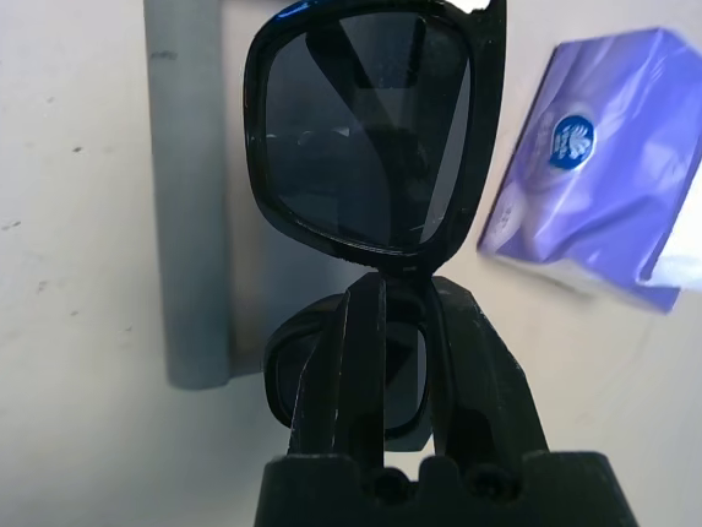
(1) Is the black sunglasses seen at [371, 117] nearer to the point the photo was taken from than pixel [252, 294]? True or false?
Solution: true
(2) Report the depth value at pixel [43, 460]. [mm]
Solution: roughly 183 mm
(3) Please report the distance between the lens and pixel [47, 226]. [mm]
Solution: roughly 163 mm
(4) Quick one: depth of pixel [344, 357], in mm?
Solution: roughly 90 mm
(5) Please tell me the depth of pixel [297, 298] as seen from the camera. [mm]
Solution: roughly 213 mm
